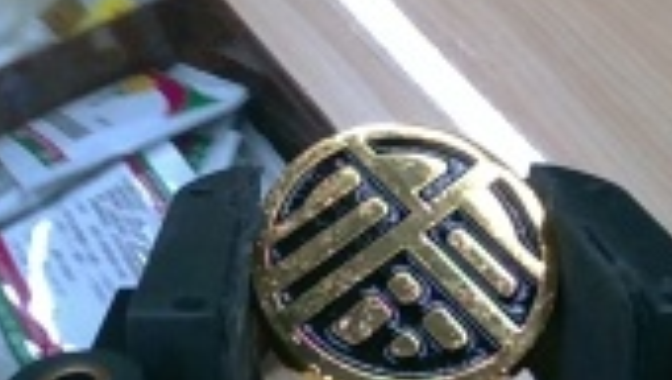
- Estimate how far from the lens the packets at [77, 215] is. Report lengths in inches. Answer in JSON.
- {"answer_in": 10.3}
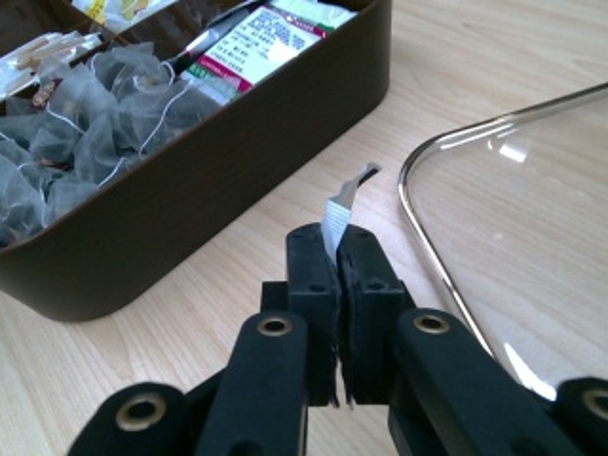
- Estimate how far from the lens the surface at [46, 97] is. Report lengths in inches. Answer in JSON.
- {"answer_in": 8.0}
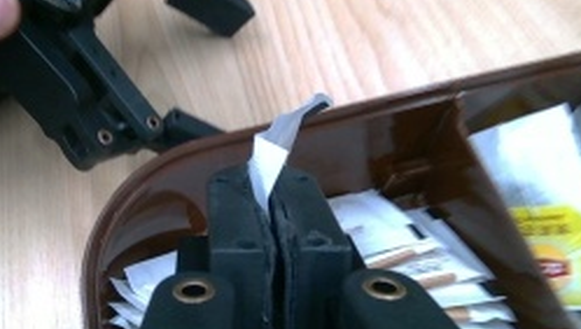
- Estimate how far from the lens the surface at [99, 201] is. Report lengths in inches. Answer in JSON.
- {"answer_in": 8.6}
